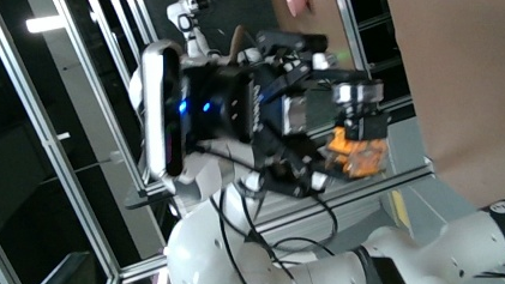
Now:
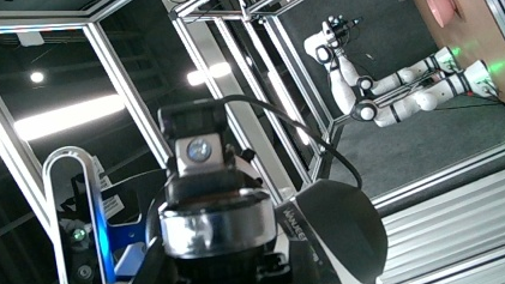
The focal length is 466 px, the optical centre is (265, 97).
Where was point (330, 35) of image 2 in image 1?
[194, 5]
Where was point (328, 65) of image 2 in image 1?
[187, 33]
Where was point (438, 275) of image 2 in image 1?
[275, 223]
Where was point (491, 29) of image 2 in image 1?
[335, 25]
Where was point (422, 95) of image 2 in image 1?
hidden
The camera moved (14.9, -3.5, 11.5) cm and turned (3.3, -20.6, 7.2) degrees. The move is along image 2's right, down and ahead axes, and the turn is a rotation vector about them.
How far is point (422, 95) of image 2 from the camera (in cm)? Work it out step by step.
In image 1: hidden, so can't triangulate
Depth: about 267.2 cm
